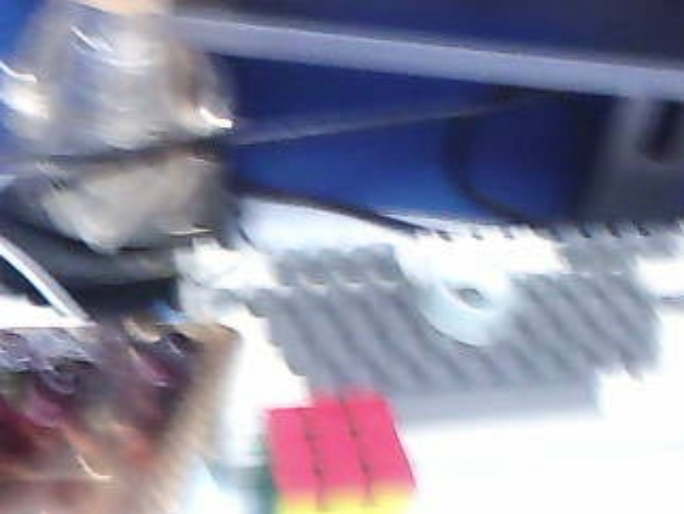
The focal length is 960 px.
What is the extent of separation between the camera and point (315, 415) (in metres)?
0.413

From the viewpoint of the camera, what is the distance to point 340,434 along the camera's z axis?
0.406 metres

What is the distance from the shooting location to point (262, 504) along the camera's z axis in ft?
1.418

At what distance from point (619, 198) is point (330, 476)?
326 mm

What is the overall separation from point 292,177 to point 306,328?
191mm

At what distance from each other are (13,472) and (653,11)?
34.8 centimetres

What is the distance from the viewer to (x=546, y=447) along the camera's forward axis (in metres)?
0.473

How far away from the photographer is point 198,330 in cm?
44.1

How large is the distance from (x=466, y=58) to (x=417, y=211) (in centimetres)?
22.2

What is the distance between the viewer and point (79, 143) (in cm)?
51.2

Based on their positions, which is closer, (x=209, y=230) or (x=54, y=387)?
(x=54, y=387)

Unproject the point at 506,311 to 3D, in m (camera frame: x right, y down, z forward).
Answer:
(0.088, 0.029, 0.515)

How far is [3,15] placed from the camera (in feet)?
1.934

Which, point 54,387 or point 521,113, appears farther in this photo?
point 521,113

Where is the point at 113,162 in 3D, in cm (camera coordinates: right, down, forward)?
(-12.1, -5.0, 51.0)

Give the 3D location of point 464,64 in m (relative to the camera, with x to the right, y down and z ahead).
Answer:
(0.060, -0.094, 0.466)

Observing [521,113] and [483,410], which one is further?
[521,113]

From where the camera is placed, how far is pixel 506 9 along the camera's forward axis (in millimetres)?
455

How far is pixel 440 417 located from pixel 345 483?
0.302 ft

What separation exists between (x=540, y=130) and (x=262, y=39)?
0.264 meters

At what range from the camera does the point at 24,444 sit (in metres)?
0.364
